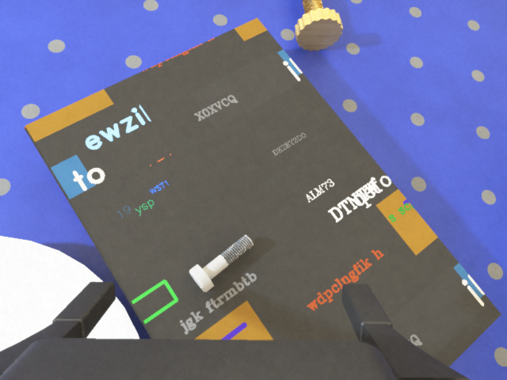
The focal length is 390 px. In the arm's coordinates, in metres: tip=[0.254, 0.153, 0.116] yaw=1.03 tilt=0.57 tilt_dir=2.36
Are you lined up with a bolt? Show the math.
Bolt: at (219, 264)
Spot straight below the gripper: (221, 299)
Offset right in the picture ≈ -0.002 m
Offset up in the picture ≈ 0.014 m
Picture right, in the arm's axes = (cos(yaw), sin(yaw)) = (cos(1.03), sin(1.03)) = (0.515, 0.857)
Picture up, in the arm's axes = (-sin(yaw), cos(yaw)) = (-0.857, 0.515)
Move = offset right × picture right + offset up × picture up = -0.002 × (0.515, 0.857) + 0.014 × (-0.857, 0.515) = (-0.013, 0.005) m
New position = tip + move = (0.254, 0.153) + (-0.013, 0.005) = (0.241, 0.158) m
Distance to move = √((-0.013)² + 0.005²) = 0.014 m
Lined up (within 0.02 m)? 0.014 < 0.02, so yes
